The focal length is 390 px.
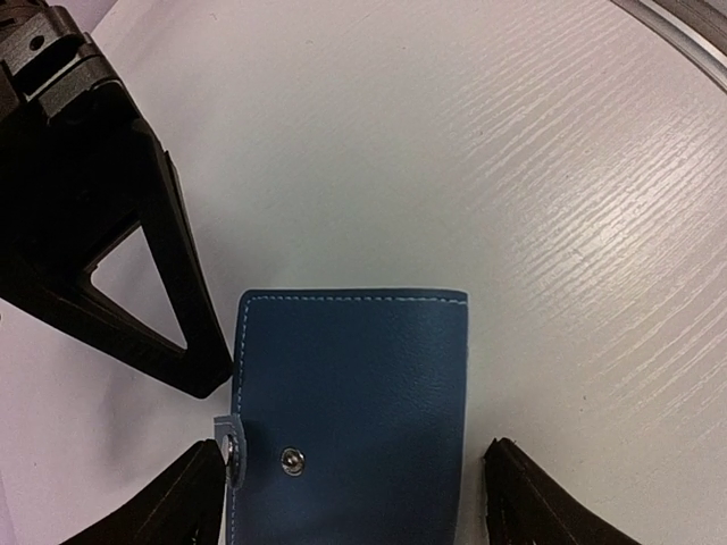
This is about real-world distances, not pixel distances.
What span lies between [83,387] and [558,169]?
286 mm

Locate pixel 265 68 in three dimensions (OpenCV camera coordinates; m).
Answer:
(-0.046, -0.103, 0.182)

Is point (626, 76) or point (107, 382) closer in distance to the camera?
point (626, 76)

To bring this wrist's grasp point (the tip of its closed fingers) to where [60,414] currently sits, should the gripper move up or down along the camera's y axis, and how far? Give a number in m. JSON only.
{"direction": "down", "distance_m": 0.060}

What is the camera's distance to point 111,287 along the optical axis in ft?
0.678

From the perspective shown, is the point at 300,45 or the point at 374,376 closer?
the point at 374,376

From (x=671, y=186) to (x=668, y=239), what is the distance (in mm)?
17

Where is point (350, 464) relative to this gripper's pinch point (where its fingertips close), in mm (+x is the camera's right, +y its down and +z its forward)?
(0, 0, 0)

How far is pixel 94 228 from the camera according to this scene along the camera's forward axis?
90mm

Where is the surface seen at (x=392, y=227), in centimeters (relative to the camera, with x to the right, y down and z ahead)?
(1.3, -1.3, 12.7)

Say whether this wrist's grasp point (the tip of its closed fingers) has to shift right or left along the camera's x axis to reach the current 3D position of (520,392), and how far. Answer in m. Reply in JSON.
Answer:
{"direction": "right", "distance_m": 0.047}

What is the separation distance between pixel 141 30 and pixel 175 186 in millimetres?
354

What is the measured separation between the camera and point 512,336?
0.102m

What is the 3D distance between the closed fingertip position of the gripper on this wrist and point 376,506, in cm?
1.3

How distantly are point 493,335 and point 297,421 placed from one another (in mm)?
61

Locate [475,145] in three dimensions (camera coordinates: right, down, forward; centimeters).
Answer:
(4.1, -4.0, 12.0)

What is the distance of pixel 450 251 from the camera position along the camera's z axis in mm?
116

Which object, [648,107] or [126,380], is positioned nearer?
[648,107]

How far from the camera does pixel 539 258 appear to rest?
0.103 m

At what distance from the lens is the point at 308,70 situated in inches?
6.52

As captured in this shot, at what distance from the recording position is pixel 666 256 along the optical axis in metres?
0.085

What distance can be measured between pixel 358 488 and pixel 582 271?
3.36 inches

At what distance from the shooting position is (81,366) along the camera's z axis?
0.212 metres

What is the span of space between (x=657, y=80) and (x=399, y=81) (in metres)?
0.098

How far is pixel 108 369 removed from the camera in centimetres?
19.3
